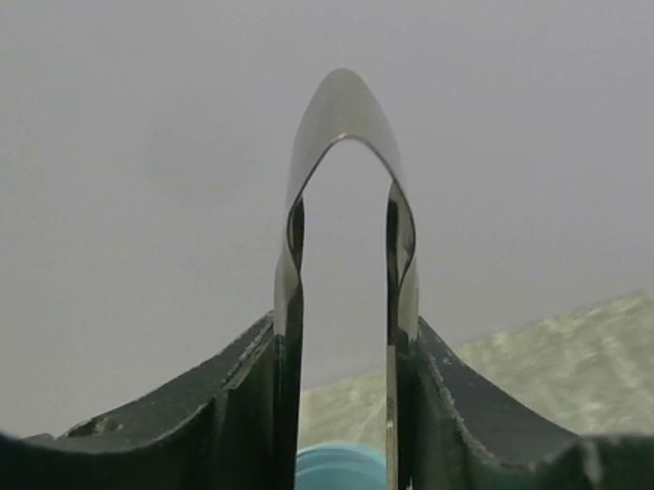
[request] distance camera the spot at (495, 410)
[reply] about 8.2 centimeters
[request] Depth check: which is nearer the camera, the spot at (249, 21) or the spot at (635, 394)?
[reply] the spot at (249, 21)
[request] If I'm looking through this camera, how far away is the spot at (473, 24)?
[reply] about 49.6 centimeters
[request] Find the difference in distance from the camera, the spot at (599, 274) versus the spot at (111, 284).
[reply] about 16.7 centimeters
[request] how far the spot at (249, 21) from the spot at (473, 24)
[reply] about 19.5 centimeters
